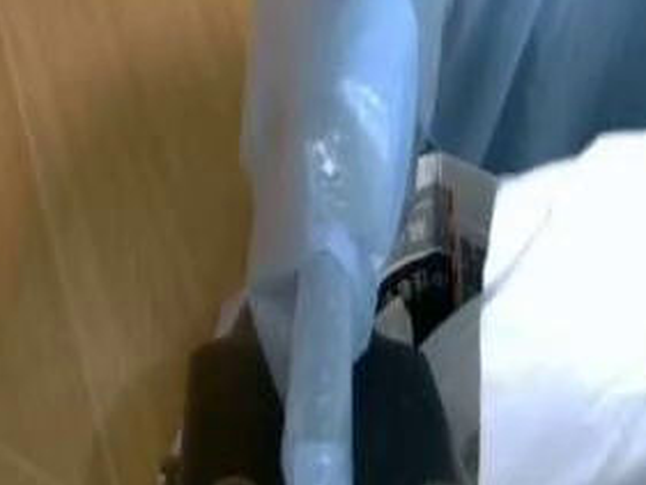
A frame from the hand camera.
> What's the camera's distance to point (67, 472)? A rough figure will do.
Depth: 28 centimetres.
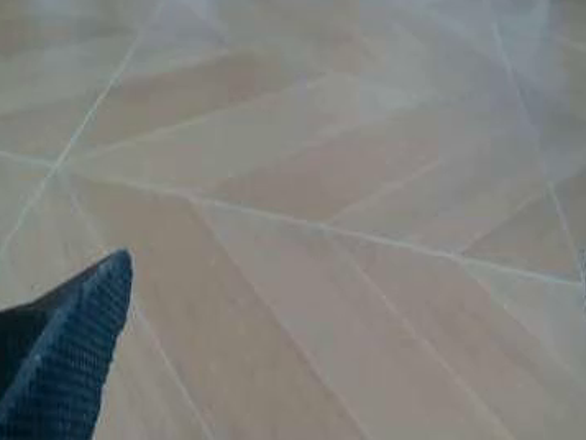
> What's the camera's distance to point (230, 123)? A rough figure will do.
Depth: 95 centimetres.
